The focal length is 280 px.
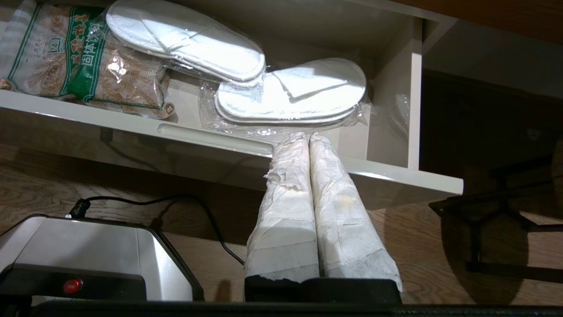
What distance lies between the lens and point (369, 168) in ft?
1.03

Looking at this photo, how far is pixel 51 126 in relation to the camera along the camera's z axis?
0.32 meters

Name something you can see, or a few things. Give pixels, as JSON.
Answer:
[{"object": "wooden floor", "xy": [175, 237]}]

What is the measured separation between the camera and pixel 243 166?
0.36 m
